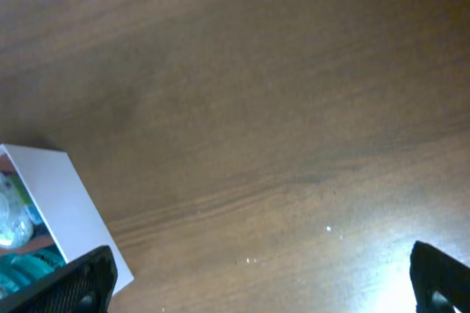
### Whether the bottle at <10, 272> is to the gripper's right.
No

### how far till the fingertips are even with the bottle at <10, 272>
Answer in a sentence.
The approach-axis offset between the TCP and the bottle at <10, 272> is 10.8 cm.

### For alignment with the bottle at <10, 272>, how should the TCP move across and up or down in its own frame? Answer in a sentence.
The alignment correction needed for the bottle at <10, 272> in the end effector's frame is 21.1 cm left and 12.1 cm down.

